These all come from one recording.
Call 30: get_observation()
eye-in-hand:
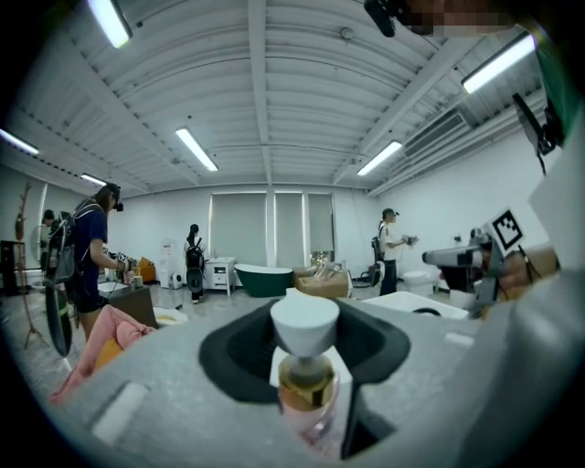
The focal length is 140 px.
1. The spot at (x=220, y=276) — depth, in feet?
8.6 feet
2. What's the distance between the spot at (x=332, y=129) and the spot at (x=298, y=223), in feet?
8.0 feet
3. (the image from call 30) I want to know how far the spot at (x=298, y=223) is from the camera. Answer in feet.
12.6 feet
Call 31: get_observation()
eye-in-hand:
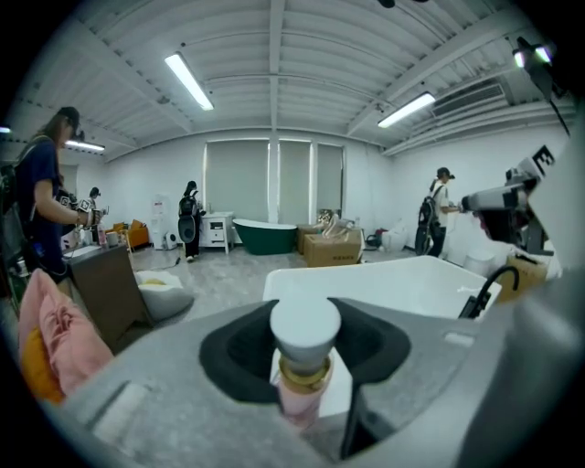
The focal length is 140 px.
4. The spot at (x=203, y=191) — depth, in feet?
8.7 feet
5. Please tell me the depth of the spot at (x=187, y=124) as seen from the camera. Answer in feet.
6.8 feet
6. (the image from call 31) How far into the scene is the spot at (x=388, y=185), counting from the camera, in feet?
11.8 feet
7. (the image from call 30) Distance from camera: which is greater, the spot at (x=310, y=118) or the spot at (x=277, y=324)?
the spot at (x=310, y=118)
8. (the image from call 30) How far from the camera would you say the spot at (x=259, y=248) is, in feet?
11.5 feet
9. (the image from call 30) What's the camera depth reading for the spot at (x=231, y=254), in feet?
10.8 feet
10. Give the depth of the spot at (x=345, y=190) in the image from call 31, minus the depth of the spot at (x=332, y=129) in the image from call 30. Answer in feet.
3.9 feet
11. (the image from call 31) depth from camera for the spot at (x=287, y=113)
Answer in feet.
8.2 feet
